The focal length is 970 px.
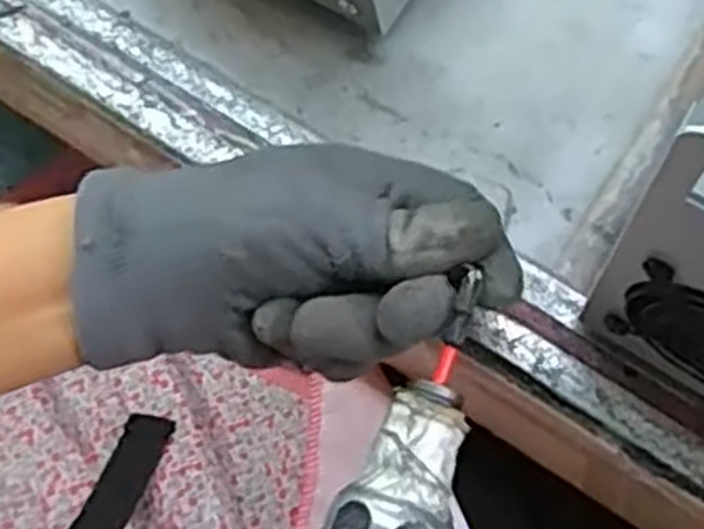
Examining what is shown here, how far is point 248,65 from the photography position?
425mm

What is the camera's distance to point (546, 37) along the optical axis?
0.42 m

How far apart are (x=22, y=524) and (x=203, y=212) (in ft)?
0.74

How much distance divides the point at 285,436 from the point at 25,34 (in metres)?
0.22

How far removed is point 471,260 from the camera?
1.010ft

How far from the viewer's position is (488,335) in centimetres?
37.3

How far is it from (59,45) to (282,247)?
0.19 meters

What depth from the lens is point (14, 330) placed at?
1.058 ft

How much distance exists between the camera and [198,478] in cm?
46.8

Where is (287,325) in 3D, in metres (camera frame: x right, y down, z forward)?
(-0.020, 0.018, 0.312)

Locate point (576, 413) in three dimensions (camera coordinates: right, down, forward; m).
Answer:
(0.084, 0.055, 0.362)

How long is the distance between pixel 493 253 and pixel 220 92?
0.533 feet

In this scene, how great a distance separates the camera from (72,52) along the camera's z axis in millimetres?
429

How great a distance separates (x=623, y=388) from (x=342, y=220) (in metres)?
0.13

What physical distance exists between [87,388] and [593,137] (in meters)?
0.29

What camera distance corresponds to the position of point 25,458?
1.602ft

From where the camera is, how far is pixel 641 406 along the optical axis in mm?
358

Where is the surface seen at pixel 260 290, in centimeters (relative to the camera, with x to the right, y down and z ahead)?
(-2.8, 0.7, 31.0)
